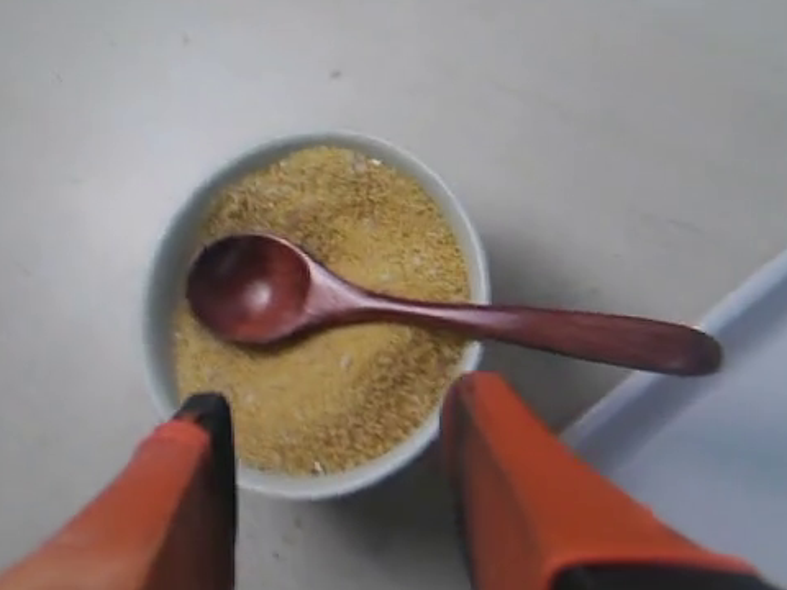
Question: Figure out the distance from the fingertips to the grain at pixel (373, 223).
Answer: Something like 16.6 centimetres.

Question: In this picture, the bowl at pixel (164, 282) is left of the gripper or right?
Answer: Pretty sure it's left.

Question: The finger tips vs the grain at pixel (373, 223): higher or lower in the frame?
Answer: The finger tips are lower in the frame.

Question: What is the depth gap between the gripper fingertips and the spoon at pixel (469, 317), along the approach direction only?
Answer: I'd say 11.8 centimetres.

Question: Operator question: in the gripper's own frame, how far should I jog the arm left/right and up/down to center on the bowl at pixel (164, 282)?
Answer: To center the bowl at pixel (164, 282) on the tool axis, the gripper moves 6.1 centimetres to the left and 4.5 centimetres down.

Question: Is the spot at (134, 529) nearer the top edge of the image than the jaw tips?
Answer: No.

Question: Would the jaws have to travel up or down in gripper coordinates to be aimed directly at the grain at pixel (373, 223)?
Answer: In gripper coordinates, the vertical direction toward the grain at pixel (373, 223) is down.

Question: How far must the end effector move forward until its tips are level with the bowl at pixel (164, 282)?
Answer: 16.6 centimetres in the pointing direction.

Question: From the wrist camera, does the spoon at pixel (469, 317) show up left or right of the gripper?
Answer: Right!

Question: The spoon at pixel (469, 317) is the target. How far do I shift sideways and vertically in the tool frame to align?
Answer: It's 4.0 centimetres to the right and 3.6 centimetres down.

